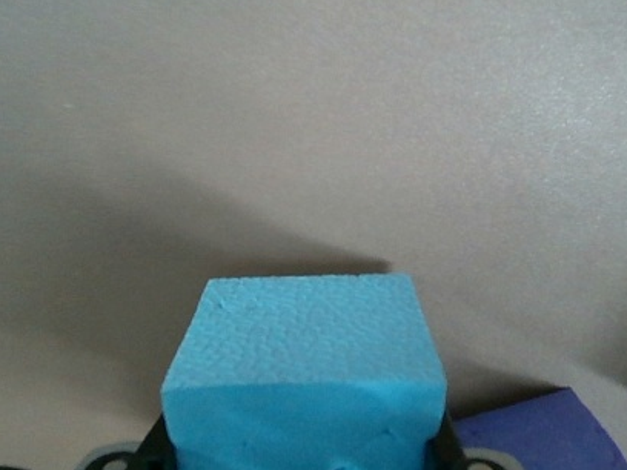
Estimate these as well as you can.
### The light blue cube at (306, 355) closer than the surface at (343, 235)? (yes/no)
Yes

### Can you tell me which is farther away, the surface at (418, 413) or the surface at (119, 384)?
surface at (119, 384)

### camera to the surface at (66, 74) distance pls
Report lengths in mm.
166

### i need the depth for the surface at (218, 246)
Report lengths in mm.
182

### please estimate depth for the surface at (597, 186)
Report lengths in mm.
175

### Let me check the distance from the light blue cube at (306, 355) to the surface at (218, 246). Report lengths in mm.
61

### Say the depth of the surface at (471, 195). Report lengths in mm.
176

